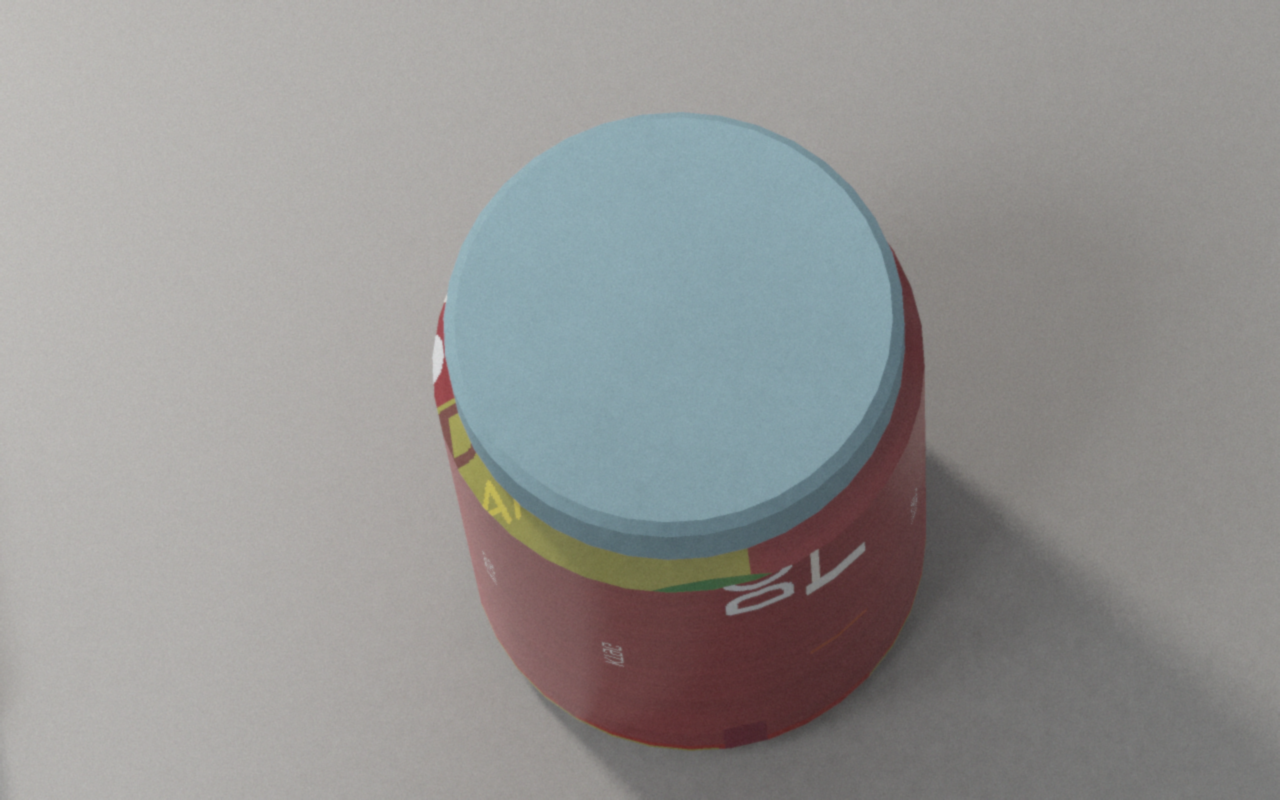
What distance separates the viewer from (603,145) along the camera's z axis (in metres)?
0.960

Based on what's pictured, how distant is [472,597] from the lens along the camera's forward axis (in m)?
1.049

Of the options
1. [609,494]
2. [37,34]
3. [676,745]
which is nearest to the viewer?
[609,494]

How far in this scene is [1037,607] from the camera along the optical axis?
1.043m

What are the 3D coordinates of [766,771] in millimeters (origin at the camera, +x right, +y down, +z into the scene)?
(24, 70, 1033)

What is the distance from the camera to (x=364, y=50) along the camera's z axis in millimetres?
1094

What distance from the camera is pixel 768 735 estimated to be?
1.027 m

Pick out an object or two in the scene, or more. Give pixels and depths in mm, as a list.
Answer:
- jar (686, 429): 939 mm

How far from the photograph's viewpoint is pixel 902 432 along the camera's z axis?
95.6 cm

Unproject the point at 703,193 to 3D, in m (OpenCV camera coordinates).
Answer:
(0.011, -0.036, 0.955)

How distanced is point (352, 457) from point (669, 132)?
13.2 centimetres

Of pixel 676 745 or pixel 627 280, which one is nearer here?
pixel 627 280

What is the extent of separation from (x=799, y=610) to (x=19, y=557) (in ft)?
0.560

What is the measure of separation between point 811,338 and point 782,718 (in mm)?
104

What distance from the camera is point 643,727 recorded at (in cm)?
102.0

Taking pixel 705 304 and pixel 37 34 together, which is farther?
pixel 37 34

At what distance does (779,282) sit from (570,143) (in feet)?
0.149

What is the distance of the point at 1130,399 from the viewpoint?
105.8cm
